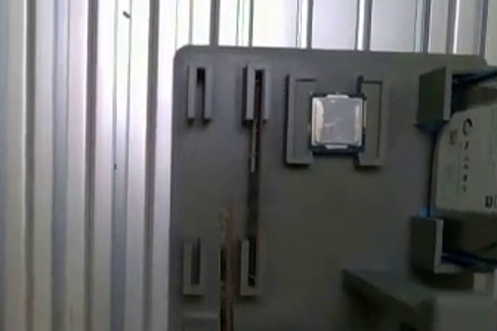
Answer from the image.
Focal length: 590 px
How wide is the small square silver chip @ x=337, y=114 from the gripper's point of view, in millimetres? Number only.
34

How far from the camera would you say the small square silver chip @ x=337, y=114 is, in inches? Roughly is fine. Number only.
14

